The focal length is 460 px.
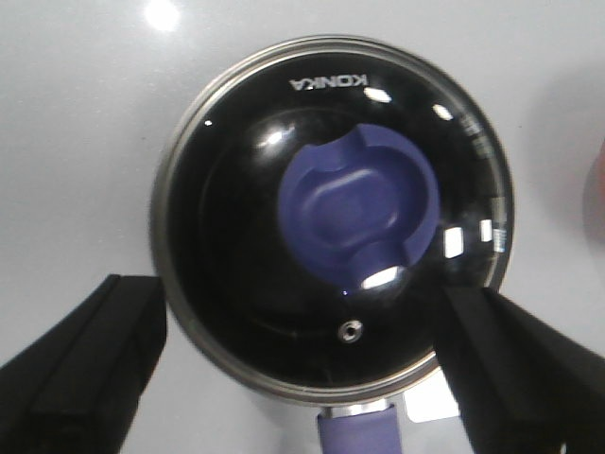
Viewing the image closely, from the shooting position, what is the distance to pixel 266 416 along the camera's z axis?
0.293 metres

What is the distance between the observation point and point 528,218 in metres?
0.314

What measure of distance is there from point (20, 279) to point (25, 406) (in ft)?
0.843

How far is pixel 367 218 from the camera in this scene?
0.176 metres

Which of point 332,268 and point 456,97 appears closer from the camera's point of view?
point 332,268

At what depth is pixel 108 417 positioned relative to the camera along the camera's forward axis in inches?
2.99

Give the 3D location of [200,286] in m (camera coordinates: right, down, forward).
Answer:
(-0.048, 0.037, 0.216)

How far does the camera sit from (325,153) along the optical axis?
174 millimetres

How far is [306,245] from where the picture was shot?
0.555ft

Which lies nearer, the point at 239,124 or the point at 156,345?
the point at 156,345

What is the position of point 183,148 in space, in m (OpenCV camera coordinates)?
(-0.055, -0.027, 0.214)

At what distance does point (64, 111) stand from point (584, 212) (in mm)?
350

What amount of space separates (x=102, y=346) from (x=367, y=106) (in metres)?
0.163

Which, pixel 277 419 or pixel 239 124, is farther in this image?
pixel 277 419

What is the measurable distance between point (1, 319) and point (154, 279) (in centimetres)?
24.3

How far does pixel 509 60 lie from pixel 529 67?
1.5 cm

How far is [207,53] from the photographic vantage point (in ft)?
1.009

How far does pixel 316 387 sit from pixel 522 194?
0.647 feet

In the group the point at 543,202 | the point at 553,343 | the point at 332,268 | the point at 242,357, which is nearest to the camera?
the point at 553,343

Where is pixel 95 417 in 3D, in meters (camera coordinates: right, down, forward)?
(-0.031, 0.032, 0.070)

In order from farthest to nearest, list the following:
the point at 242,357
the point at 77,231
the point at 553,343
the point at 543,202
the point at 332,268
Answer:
the point at 543,202, the point at 77,231, the point at 242,357, the point at 332,268, the point at 553,343

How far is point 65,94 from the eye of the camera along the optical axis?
29.9cm

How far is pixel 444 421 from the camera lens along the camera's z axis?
298 mm
